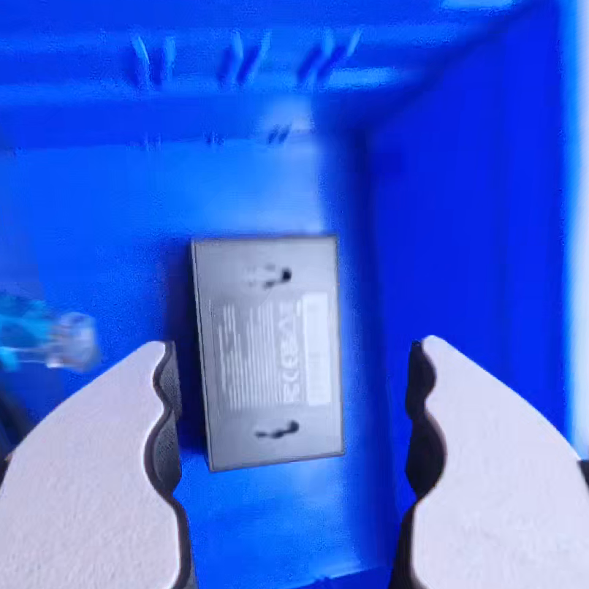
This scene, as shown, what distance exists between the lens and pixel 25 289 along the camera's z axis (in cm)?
18.0

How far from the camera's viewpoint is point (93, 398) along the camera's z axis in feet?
0.34

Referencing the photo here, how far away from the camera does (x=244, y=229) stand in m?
0.23

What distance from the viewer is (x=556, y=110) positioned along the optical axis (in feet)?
0.50

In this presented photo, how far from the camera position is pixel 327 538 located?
244mm

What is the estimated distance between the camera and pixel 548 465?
0.287 feet

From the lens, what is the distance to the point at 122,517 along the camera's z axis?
77 millimetres

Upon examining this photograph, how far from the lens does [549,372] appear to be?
6.28 inches
